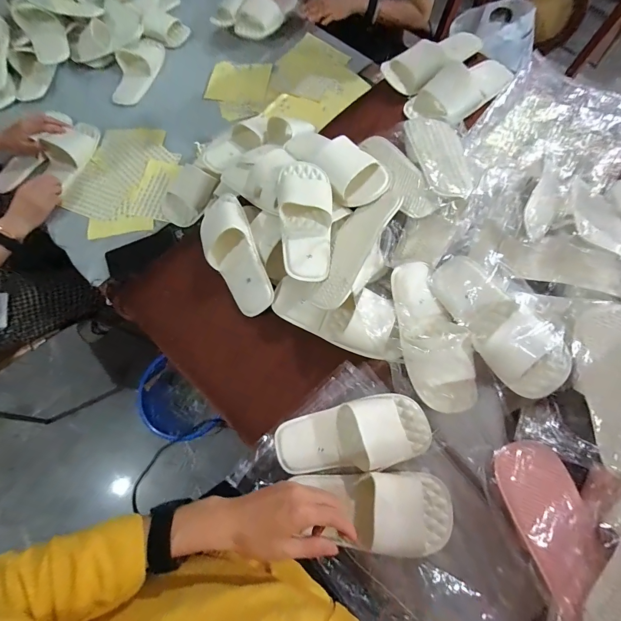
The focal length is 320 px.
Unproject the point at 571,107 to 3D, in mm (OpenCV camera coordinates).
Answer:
(552, -430, 686)

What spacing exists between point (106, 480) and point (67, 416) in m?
0.297

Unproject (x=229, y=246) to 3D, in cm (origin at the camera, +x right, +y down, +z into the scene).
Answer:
(-14.9, -11.6, 59.3)

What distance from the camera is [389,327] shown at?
1.745 feet

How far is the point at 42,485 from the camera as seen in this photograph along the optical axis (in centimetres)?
122.8

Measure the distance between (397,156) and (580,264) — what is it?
1.209 feet

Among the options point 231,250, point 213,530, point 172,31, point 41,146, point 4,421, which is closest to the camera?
point 213,530

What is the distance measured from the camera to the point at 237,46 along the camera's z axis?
0.990 metres

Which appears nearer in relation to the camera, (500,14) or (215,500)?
(215,500)

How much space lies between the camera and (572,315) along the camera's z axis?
49.5cm

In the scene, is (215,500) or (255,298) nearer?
(215,500)

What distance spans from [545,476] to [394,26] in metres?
1.174

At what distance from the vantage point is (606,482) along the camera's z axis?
0.425 m

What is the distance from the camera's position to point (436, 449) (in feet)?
1.623

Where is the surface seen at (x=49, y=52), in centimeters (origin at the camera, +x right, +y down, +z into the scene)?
(-74.4, -73.5, 92.4)

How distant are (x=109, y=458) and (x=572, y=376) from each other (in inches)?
58.76

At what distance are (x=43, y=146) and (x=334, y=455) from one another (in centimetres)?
99.3

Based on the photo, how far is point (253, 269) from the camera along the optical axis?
0.569 meters

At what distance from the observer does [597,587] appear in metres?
0.356

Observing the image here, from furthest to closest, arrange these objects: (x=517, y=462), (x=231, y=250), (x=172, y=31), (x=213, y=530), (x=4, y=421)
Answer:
(x=4, y=421) → (x=172, y=31) → (x=231, y=250) → (x=517, y=462) → (x=213, y=530)

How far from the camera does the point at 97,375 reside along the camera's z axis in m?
1.314

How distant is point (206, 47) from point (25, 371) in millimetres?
1274

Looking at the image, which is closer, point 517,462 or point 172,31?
point 517,462
